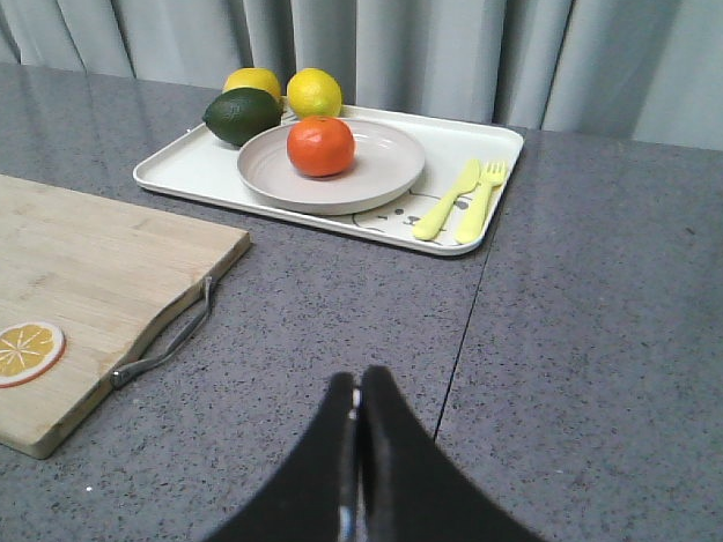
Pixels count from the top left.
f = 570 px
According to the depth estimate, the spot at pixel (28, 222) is 20.6 inches from the camera.
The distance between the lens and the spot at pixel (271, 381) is 15.4 inches.
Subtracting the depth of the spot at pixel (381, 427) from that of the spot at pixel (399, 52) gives 25.5 inches.
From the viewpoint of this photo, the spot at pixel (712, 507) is 12.4 inches away.
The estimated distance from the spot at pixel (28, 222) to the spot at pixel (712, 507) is 22.2 inches.
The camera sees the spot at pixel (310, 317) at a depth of 17.4 inches.
